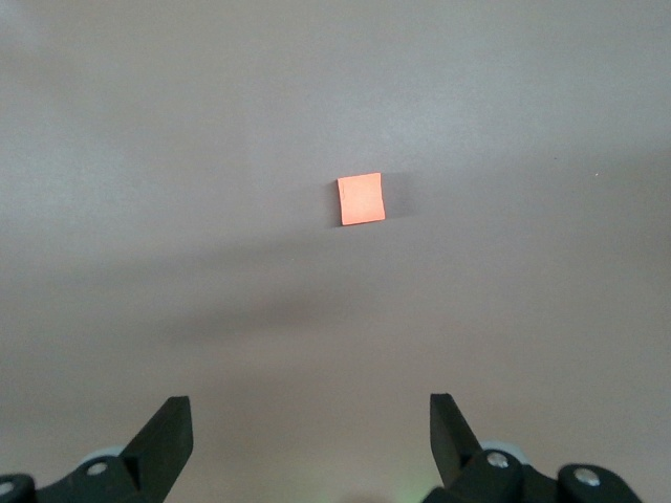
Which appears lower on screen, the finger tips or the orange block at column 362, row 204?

The finger tips

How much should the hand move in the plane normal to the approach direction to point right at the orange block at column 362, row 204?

2 in to the right, 3 in up

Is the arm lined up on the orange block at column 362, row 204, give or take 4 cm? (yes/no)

No

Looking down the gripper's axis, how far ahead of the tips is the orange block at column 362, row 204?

~16 in

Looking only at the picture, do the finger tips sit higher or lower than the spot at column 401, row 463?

Higher

